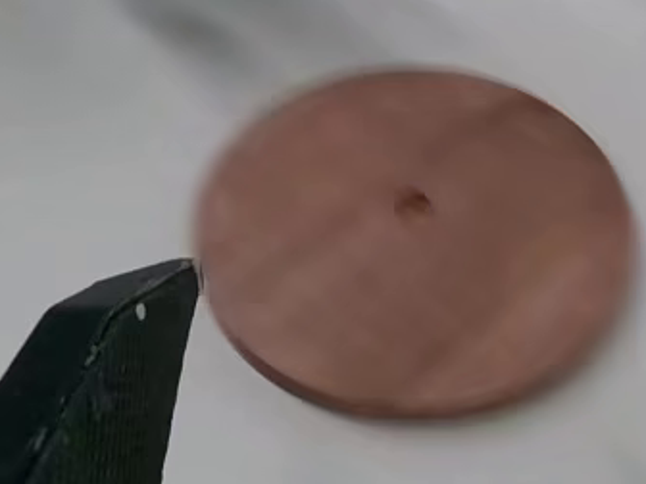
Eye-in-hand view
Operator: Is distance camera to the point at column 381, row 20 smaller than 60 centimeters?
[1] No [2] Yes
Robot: [2] Yes
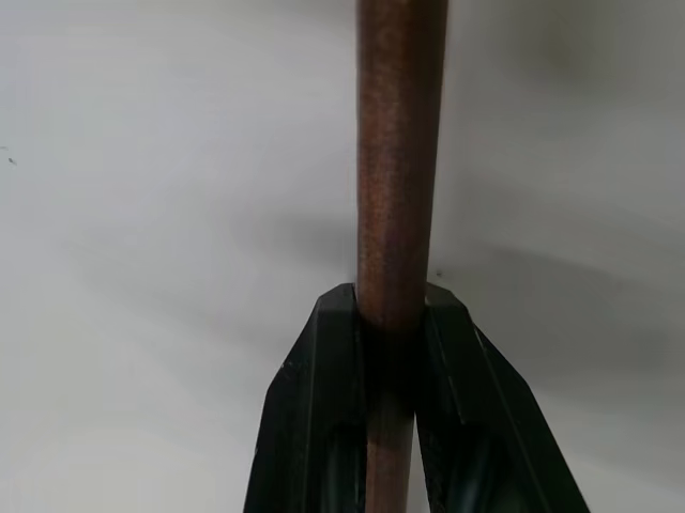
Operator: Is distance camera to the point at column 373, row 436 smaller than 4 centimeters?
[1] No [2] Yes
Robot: [1] No
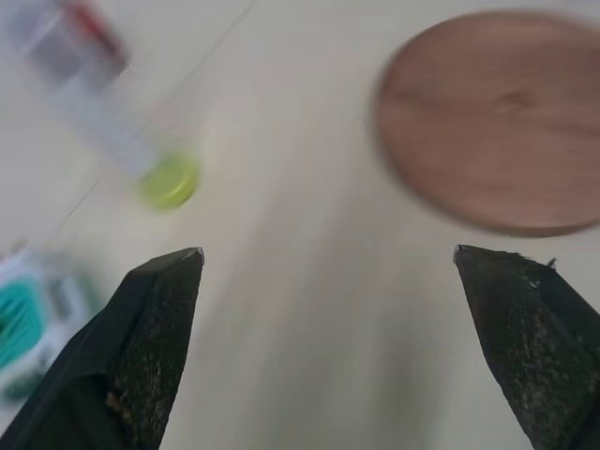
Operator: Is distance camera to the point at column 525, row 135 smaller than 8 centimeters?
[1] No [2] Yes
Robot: [1] No
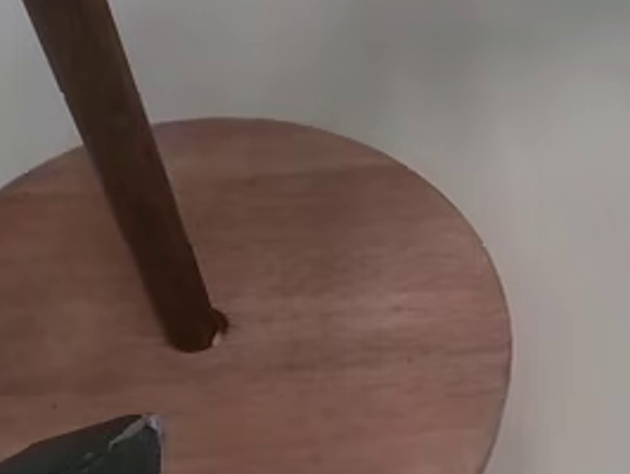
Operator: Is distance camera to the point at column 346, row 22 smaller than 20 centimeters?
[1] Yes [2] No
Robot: [2] No
